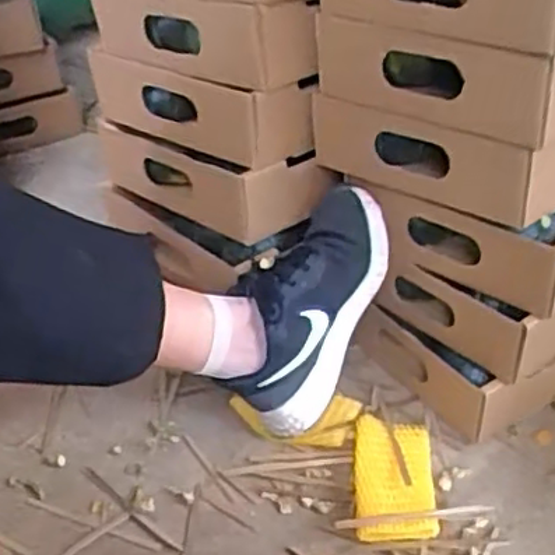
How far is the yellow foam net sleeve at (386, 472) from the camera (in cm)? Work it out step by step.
Edges: (371, 413), (379, 543)
Physical size: about 11.2 cm
Apparent size = sqrt((379 - 371)^2 + (543 - 413)^2) = 130 px
Focal length: about 790 px
Distance from the camera = focal length * physical size / apparent size = 790 * 11.2 / 130 = 68.1 cm
